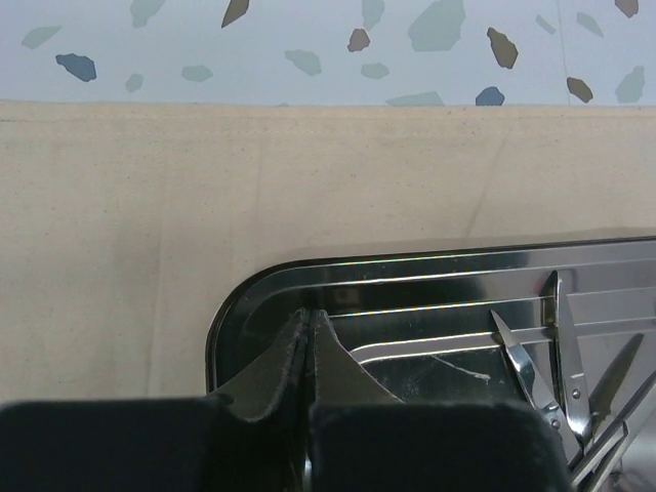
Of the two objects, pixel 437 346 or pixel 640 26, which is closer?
pixel 437 346

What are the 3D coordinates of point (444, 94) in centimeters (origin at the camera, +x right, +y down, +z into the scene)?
(4.6, -6.5, 16.7)

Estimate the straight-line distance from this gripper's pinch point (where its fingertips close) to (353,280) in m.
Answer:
0.020

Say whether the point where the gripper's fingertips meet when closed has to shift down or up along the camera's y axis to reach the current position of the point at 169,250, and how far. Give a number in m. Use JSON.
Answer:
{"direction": "up", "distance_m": 0.024}

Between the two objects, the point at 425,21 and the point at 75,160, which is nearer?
the point at 75,160

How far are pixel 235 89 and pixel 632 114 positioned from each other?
0.557 feet

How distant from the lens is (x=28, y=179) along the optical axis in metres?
0.145

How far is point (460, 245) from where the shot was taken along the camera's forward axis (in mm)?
159

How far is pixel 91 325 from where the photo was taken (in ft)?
0.472

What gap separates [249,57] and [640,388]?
0.205m

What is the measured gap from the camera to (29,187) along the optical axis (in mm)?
145

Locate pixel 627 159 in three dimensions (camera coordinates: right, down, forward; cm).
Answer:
(12.6, -3.9, 17.0)

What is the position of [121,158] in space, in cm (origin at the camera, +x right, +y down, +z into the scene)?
(-8.0, -3.4, 14.9)

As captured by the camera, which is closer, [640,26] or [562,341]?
[562,341]

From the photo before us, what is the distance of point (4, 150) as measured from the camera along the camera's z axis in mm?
145

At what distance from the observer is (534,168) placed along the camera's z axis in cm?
16.5

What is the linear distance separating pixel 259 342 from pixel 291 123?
0.085 metres

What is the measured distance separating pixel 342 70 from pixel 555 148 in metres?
0.095

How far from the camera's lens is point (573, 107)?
0.170m

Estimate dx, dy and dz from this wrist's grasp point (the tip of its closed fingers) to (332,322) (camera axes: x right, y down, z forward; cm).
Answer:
(0.7, 0.3, 0.2)

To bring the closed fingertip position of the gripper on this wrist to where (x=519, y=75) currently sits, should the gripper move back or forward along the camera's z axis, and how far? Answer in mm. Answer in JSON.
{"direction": "forward", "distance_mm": 23}

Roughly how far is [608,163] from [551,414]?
10.7cm

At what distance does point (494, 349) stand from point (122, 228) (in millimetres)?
149

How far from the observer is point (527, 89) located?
17.1cm

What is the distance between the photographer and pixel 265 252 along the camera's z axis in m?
0.152
